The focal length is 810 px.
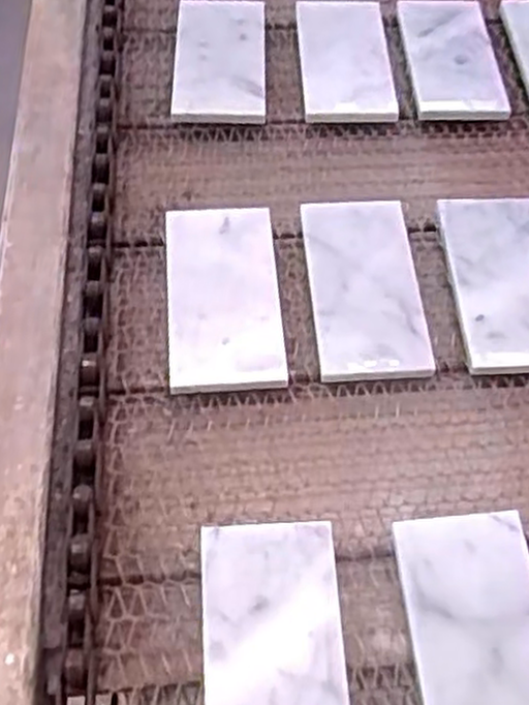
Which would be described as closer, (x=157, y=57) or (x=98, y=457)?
(x=98, y=457)

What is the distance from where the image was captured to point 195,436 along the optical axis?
542 mm

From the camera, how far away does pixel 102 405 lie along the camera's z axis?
539 mm

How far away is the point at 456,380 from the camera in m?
0.576

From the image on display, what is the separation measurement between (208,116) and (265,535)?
1.257 ft

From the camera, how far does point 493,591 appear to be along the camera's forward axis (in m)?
0.462

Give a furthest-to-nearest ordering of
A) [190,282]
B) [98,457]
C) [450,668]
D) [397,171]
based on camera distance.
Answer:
1. [397,171]
2. [190,282]
3. [98,457]
4. [450,668]

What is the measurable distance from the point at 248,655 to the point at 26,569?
14.0 cm

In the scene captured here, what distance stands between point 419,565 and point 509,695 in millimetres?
86

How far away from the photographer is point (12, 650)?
44.8cm

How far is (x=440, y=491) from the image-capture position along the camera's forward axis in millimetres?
517

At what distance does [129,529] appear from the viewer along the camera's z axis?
50.2cm

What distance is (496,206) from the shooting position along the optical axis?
0.644 m

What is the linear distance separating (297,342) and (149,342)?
0.348ft

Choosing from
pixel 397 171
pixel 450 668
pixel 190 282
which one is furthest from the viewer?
pixel 397 171

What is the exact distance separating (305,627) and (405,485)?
120mm

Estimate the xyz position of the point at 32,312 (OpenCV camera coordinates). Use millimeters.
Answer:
(-165, -28, 587)

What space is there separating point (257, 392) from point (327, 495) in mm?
88

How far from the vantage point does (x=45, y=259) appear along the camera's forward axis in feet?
1.984

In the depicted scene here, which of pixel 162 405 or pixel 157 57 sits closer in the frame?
pixel 162 405

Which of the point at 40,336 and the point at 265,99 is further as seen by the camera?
the point at 265,99

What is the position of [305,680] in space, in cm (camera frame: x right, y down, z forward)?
(2.3, 18.2, 43.6)

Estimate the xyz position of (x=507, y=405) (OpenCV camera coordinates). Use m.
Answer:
(0.175, 0.038, 0.571)
